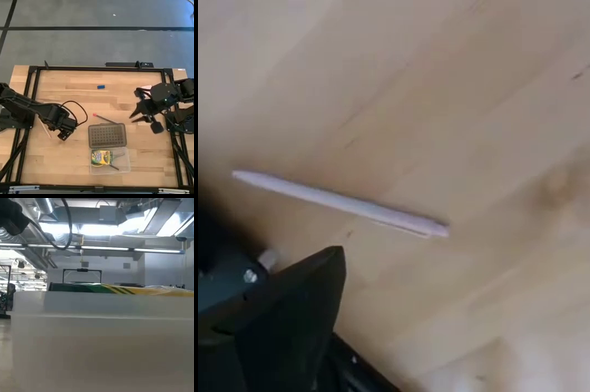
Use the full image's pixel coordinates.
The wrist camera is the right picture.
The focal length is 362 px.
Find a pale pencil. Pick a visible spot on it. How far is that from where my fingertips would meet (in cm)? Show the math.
Where the fingertips would meet: at (467, 265), depth ≈ 11.0 cm
Pale pencil: at (342, 206), depth ≈ 23.7 cm
Forward = object depth - fingertip depth = 23.7 - 11.0 = 12.7 cm
Right of the fingertips ≈ -7.0 cm
Down from the fingertips ≈ -1.6 cm
Distance = sqrt(forward^2 + right^2 + down^2) = sqrt(12.7^2 + (-7.0)^2 + (-1.6)^2) = 14.6 cm
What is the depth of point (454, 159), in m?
0.216
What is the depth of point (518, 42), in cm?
18.4
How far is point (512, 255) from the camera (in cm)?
24.1
